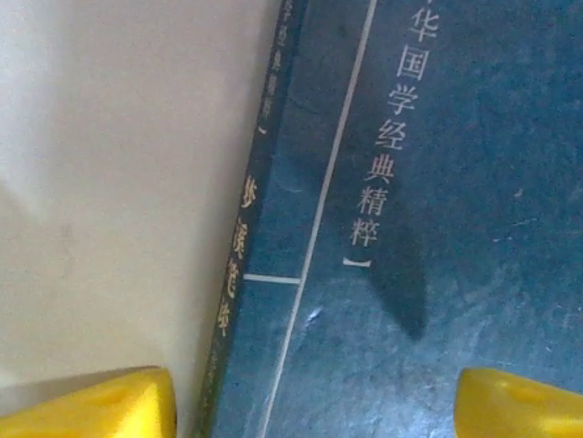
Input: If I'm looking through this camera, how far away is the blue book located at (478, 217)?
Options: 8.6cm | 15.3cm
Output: 8.6cm
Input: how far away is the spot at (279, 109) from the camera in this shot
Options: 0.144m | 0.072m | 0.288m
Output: 0.072m
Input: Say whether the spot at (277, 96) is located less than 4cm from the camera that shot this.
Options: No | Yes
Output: No
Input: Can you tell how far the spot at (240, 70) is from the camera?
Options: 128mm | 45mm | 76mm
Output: 76mm
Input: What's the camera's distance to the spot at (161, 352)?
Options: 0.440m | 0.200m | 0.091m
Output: 0.091m
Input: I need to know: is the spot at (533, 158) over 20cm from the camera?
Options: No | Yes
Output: No
